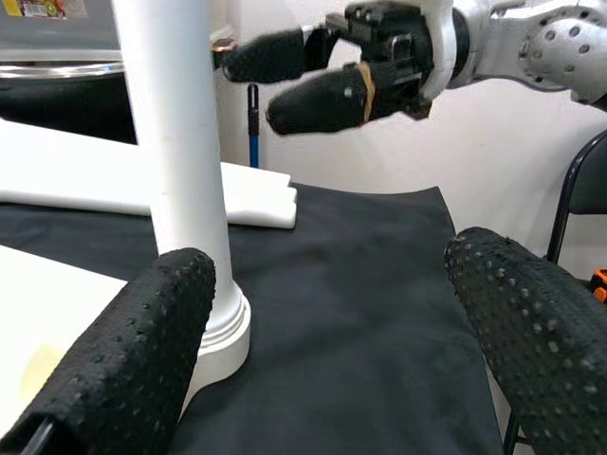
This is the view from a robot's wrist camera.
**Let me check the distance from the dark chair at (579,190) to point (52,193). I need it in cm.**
86.3

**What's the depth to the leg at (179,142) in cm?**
19.1

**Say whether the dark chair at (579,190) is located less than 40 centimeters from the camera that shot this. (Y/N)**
N.

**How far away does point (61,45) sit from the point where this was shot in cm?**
55.8

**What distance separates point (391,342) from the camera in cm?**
29.7

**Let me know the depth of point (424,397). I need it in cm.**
26.0

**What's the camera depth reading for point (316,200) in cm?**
47.2

